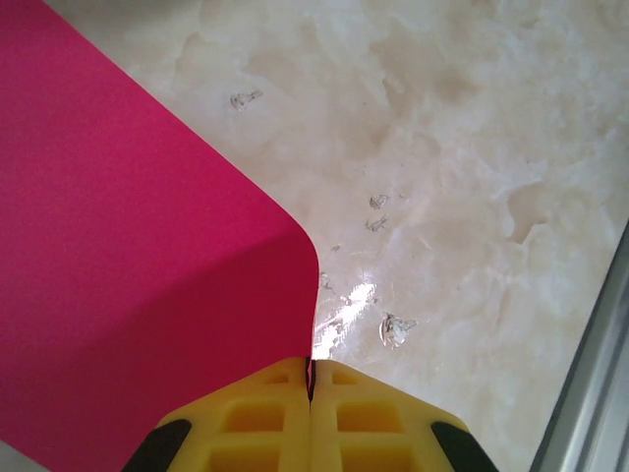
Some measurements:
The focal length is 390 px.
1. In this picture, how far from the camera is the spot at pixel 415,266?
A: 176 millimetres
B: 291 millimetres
A: 176 millimetres
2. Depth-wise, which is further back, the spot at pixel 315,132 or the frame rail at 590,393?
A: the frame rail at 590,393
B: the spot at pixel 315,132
A: the frame rail at 590,393
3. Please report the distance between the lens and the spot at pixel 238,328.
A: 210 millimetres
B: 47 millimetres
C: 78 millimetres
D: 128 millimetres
D: 128 millimetres
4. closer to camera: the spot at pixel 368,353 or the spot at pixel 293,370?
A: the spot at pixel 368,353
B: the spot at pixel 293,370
B: the spot at pixel 293,370
